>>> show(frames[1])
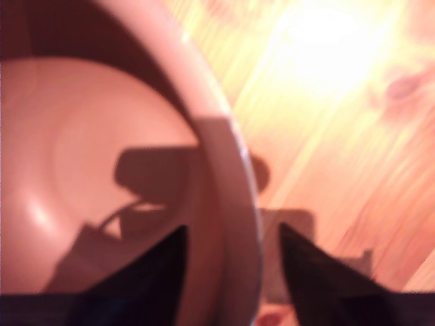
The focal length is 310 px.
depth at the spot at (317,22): 17.0 cm
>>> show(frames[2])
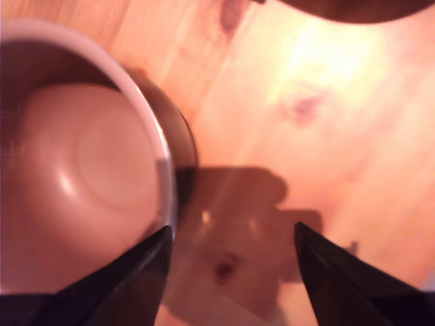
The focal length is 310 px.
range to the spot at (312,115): 24.8 cm
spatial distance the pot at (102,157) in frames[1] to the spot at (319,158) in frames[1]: 12.7 cm
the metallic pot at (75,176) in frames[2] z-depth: 27.1 cm
